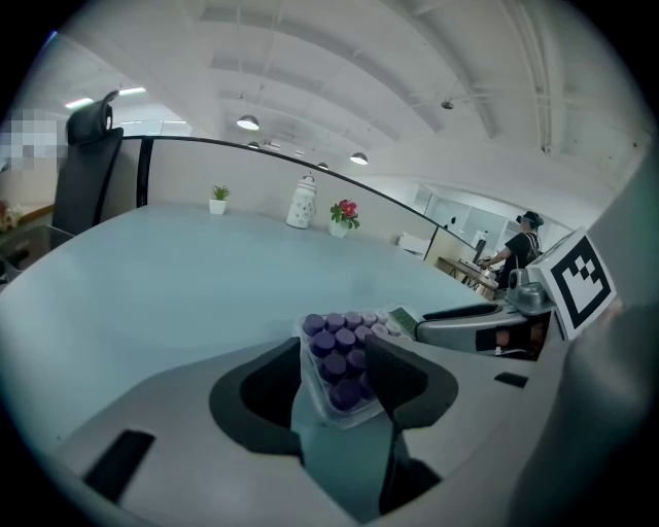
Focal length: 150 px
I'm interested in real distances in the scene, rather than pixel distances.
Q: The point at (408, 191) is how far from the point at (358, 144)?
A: It's about 2530 mm.
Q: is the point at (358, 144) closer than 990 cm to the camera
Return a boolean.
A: true
